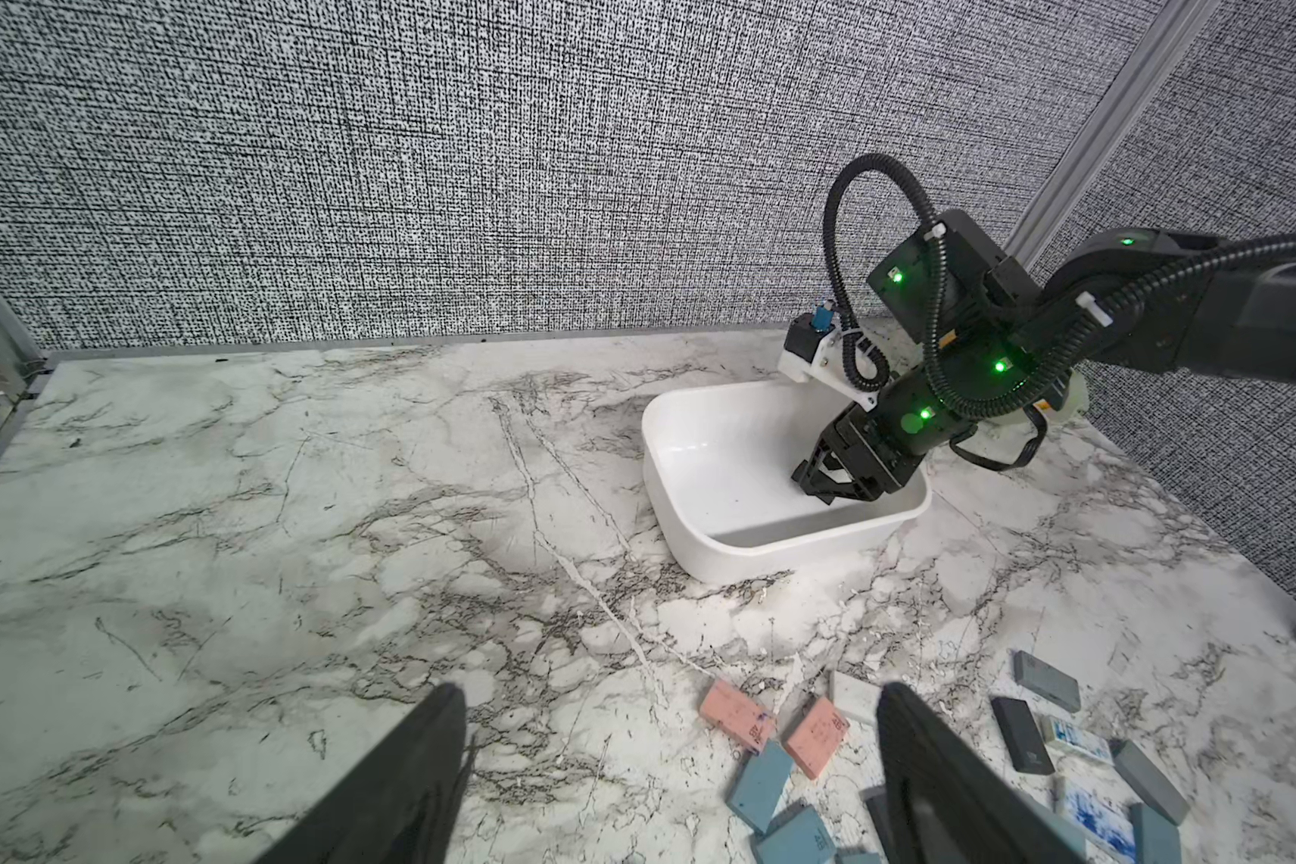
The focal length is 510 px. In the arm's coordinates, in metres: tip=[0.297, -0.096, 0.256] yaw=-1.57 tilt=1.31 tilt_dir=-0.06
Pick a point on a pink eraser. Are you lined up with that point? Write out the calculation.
Pink eraser: pixel (729, 707)
Going straight down, the gripper lands: below the image
Error right in the image ≈ 0.096 m
Error up in the image ≈ 0.091 m
Image right, in the arm's axes = (cos(yaw), sin(yaw)) = (cos(-1.57), sin(-1.57)) = (0.001, -1.000)
Image up, in the arm's axes = (-sin(yaw), cos(yaw)) = (1.000, 0.001)
Move = error right × image right + error up × image up = 0.096 × (0.001, -1.000) + 0.091 × (1.000, 0.001) = (0.091, -0.096) m
Goal = tip + move = (0.297, -0.096) + (0.091, -0.096) = (0.388, -0.192) m
Length of the move = √(0.091² + (-0.096)²) = 0.132 m
Lined up (within 0.02 m)? 0.132 ≥ 0.02, so no
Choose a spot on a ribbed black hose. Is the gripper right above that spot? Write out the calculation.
Ribbed black hose: pixel (850, 350)
Going straight down, the gripper lands: below the image
Error right in the image ≈ 0.159 m
Error up in the image ≈ 0.270 m
Image right, in the arm's axes = (cos(yaw), sin(yaw)) = (cos(-1.57), sin(-1.57)) = (0.001, -1.000)
Image up, in the arm's axes = (-sin(yaw), cos(yaw)) = (1.000, 0.001)
Move = error right × image right + error up × image up = 0.159 × (0.001, -1.000) + 0.270 × (1.000, 0.001) = (0.270, -0.159) m
Goal = tip + move = (0.297, -0.096) + (0.270, -0.159) = (0.567, -0.255) m
Length of the move = √(0.270² + (-0.159)²) = 0.313 m
Lined up (within 0.02 m)? 0.313 ≥ 0.02, so no
